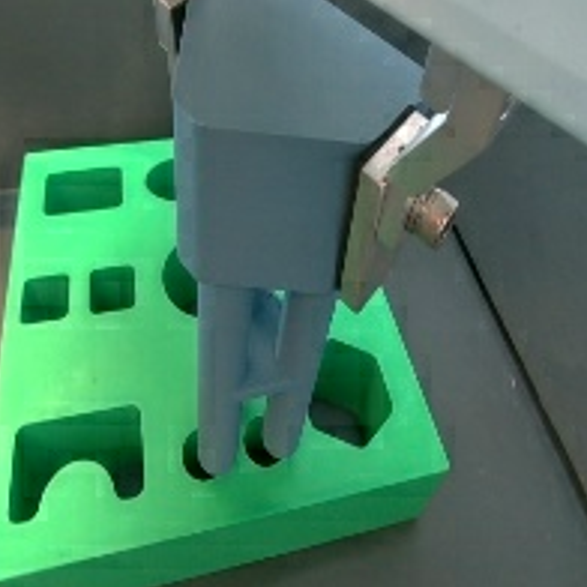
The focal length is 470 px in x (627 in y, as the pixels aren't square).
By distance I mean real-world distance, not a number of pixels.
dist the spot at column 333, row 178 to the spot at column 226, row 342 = 6.7cm
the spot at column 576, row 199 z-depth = 36.3cm
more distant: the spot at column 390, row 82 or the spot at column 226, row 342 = the spot at column 226, row 342
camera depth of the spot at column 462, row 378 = 34.6cm
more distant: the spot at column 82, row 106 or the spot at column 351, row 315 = the spot at column 82, row 106
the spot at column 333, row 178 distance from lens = 12.5cm
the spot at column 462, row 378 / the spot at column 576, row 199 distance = 13.4cm
